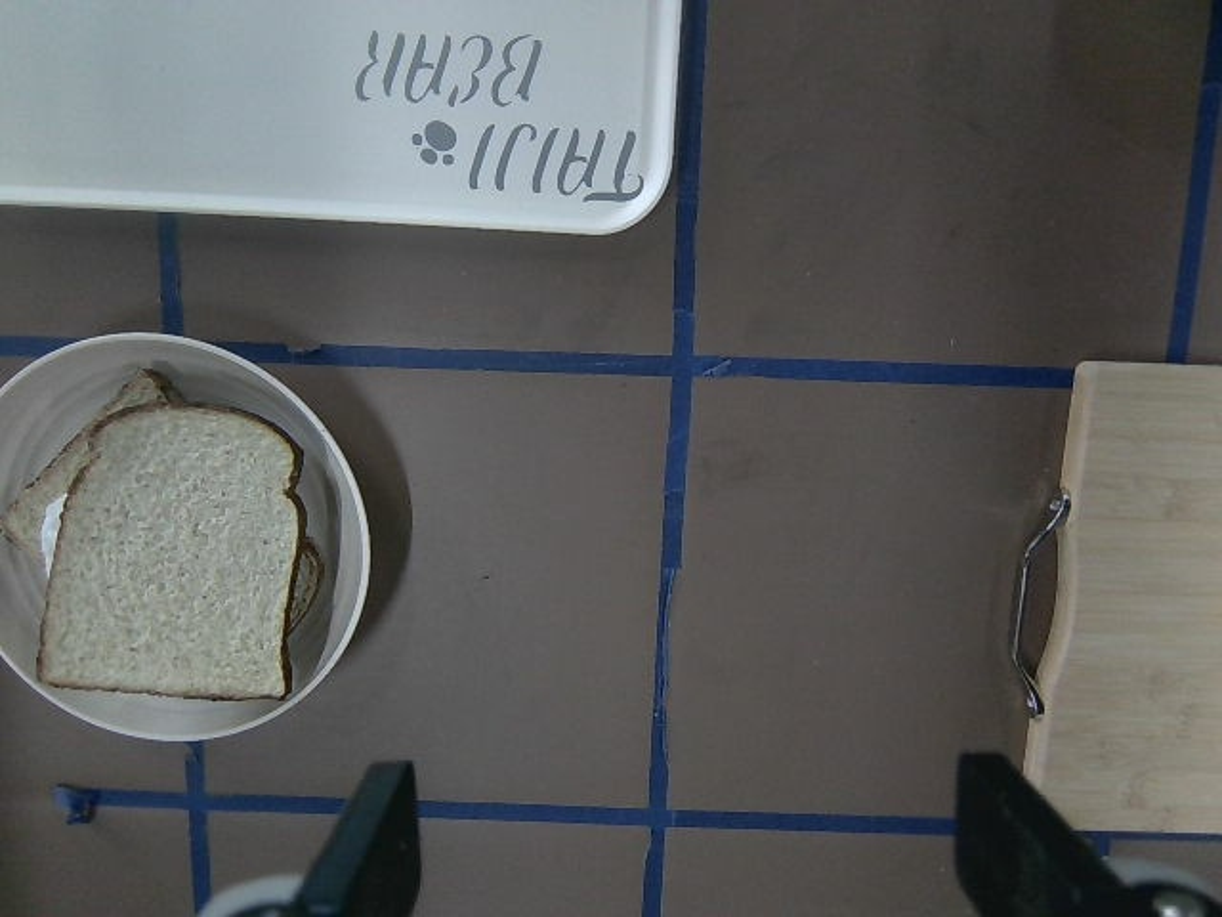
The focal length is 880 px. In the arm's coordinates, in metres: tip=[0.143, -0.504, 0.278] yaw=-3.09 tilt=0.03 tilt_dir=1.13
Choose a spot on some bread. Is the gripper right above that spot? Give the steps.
Bread: pixel (184, 516)
Where the gripper would land: (649, 508)
Error right in the image ≈ -0.212 m
Error up in the image ≈ 0.007 m
Image right, in the arm's axes = (cos(yaw), sin(yaw)) = (cos(-3.09), sin(-3.09)) = (-0.999, -0.052)
Image up, in the arm's axes = (-sin(yaw), cos(yaw)) = (0.052, -0.999)
Move = error right × image right + error up × image up = -0.212 × (-0.999, -0.052) + 0.007 × (0.052, -0.999) = (0.212, 0.004) m
Target = tip + move = (0.143, -0.504) + (0.212, 0.004) = (0.355, -0.500) m
Distance to move = √(0.212² + 0.004²) = 0.212 m
Lined up (within 0.02 m)? 0.212 ≥ 0.02, so no
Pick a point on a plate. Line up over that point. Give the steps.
Plate: pixel (65, 386)
Where the gripper would land: (649, 508)
Error right in the image ≈ -0.274 m
Error up in the image ≈ 0.066 m
Image right, in the arm's axes = (cos(yaw), sin(yaw)) = (cos(-3.09), sin(-3.09)) = (-0.999, -0.052)
Image up, in the arm's axes = (-sin(yaw), cos(yaw)) = (0.052, -0.999)
Move = error right × image right + error up × image up = -0.274 × (-0.999, -0.052) + 0.066 × (0.052, -0.999) = (0.277, -0.052) m
Target = tip + move = (0.143, -0.504) + (0.277, -0.052) = (0.420, -0.556) m
Distance to move = √(0.277² + (-0.052)²) = 0.282 m
Lined up already (within 0.02 m)? 0.282 ≥ 0.02, so no
